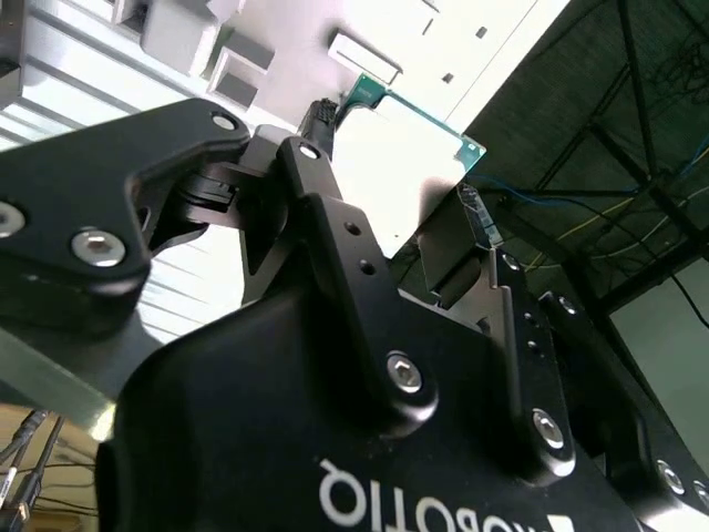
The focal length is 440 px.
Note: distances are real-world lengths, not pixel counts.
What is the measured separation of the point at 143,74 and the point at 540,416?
1.250 ft

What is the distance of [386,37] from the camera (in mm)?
320

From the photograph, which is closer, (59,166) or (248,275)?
(59,166)

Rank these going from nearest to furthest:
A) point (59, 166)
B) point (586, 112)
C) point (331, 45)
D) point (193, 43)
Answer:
point (59, 166) → point (193, 43) → point (331, 45) → point (586, 112)

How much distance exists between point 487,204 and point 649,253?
638mm

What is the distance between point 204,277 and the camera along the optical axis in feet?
1.649

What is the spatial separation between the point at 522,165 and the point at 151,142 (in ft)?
4.442

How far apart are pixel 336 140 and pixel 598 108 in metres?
1.290

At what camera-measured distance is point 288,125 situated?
0.376 meters

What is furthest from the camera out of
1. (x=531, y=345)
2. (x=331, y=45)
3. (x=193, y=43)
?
(x=331, y=45)

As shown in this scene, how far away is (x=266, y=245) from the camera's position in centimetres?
10.9

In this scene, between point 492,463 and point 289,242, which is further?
point 289,242

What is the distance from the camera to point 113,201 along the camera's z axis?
0.071 m

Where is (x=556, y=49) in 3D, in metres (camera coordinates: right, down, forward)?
(0.507, -0.534, 1.078)

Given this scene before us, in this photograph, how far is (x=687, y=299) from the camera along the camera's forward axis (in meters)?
1.114

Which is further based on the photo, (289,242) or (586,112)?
(586,112)

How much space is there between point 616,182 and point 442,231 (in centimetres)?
141.9

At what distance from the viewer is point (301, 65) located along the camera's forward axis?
34.2 cm

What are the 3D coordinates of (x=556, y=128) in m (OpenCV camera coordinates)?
(0.571, -0.381, 1.218)

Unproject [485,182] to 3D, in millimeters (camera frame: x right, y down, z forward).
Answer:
(405, -249, 1330)

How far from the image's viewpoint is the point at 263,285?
0.347 ft

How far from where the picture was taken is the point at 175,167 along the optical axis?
89 mm

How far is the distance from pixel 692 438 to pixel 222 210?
134.6 centimetres
